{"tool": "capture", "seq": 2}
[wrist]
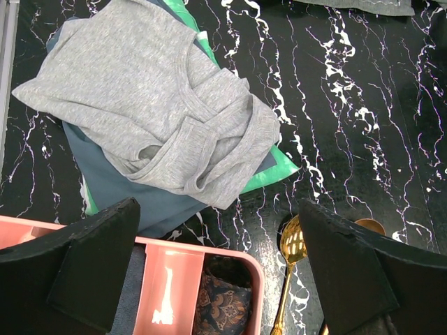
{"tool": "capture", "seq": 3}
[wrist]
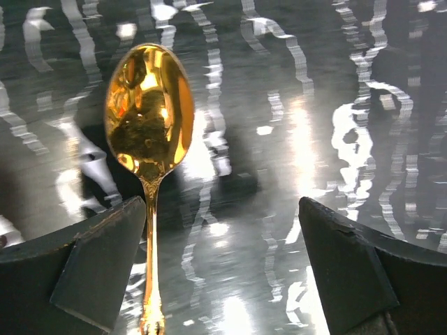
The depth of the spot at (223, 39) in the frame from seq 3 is 14.7 cm.
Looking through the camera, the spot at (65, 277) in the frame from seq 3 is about 7.6 cm away.
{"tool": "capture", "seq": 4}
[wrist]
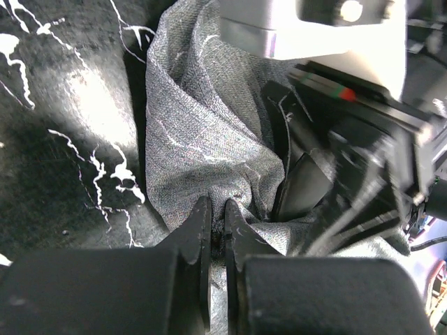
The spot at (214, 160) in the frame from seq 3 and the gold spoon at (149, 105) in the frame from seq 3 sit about 5.0 cm from each other.
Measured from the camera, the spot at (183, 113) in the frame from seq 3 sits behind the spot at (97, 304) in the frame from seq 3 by 3.7 cm.
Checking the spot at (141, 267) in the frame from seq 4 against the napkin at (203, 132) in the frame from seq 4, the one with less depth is the spot at (141, 267) in the frame from seq 4.
